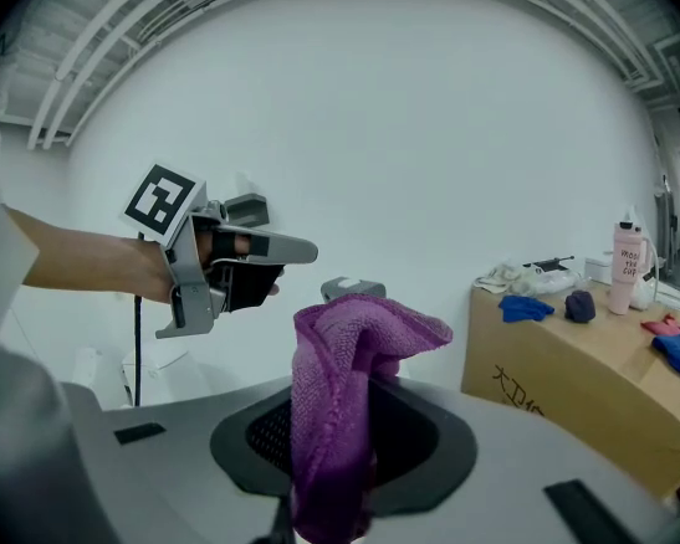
From the camera's viewpoint, the farther of the surface at [510, 352] and the surface at [429, 359] is the surface at [429, 359].
From the camera's viewpoint, the farther of the surface at [397, 265] and the surface at [267, 257] is the surface at [397, 265].
From the camera's viewpoint, the farther of the surface at [455, 317] and the surface at [424, 123] is the surface at [455, 317].
